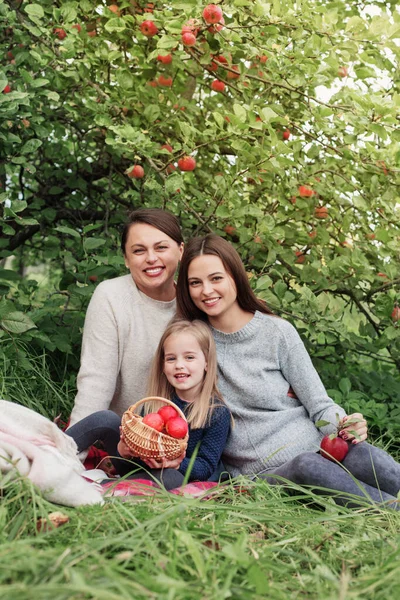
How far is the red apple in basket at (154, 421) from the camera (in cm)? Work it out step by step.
Opposite edges: (142, 421), (163, 421)
True size ~ 6.9 cm
Size in pixels = 163 - 142 = 21 px
Focal length ~ 720 px
Distance = focal length * true size / size in pixels = 720 * 6.9 / 21 = 236.6 cm
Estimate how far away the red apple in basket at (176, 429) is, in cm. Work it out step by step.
Opposite edges: (178, 416), (178, 439)
True size ~ 7.6 cm
Size in pixels = 439 - 416 = 23 px
Distance = focal length * true size / size in pixels = 720 * 7.6 / 23 = 237.9 cm
